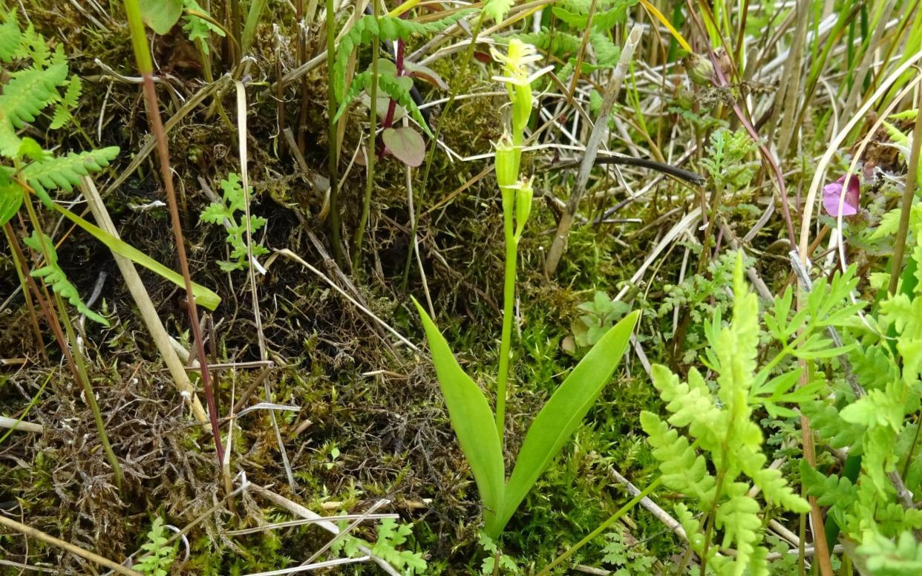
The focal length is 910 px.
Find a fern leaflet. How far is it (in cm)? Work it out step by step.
Pixel: (59, 277)
Edges: (30, 237), (106, 326)
Span in pixels = sqrt((106 - 30)^2 + (326 - 237)^2) = 117 px
Physical span: about 2.9 cm
Distance = focal length * physical span / span in pixels = 910 * 2.9 / 117 = 22.6 cm
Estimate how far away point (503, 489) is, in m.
0.252
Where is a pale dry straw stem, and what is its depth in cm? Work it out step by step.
Pixel: (145, 305)
Edges: (84, 178), (204, 423)
Span in pixels = sqrt((204 - 84)^2 + (423 - 178)^2) = 273 px
Physical span: about 8.1 cm
Distance = focal length * physical span / span in pixels = 910 * 8.1 / 273 = 27.0 cm
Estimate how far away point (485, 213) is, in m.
0.352
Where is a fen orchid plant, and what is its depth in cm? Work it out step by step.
Pixel: (465, 390)
Edges: (495, 537), (521, 43)
Span in pixels = sqrt((521 - 495)^2 + (537 - 43)^2) = 495 px
Physical span: about 13.2 cm
Distance = focal length * physical span / span in pixels = 910 * 13.2 / 495 = 24.3 cm
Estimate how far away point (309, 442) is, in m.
0.282
